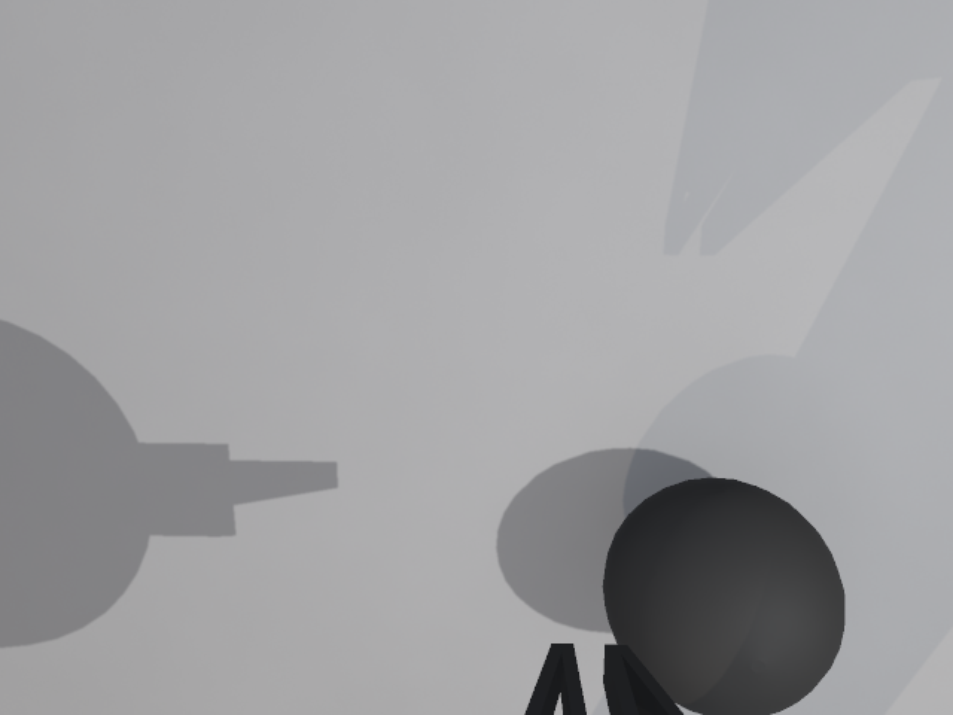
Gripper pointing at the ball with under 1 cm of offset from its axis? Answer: No
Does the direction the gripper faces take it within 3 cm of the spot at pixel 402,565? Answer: No
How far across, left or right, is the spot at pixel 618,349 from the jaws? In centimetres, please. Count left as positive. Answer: -1.8
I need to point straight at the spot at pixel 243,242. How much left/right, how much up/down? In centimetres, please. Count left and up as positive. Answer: (+8.3, +6.3)
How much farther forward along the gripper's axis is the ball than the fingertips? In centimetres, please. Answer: 3.4
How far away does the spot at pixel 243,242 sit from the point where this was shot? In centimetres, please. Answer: 18.9
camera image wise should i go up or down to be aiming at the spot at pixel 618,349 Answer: up
